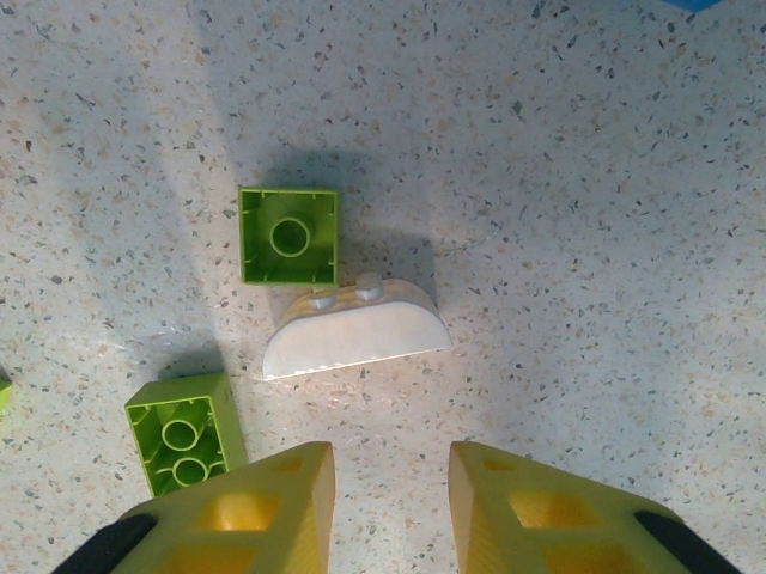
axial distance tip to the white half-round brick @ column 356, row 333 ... 2.4 in
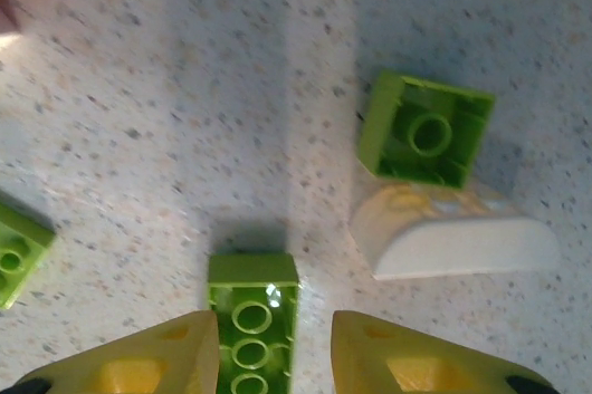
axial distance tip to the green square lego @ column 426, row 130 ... 2.4 in
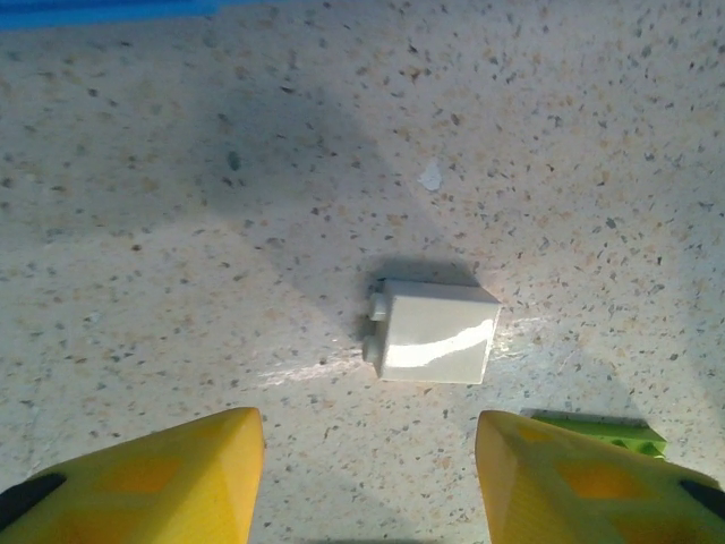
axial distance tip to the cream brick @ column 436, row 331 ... 2.2 in
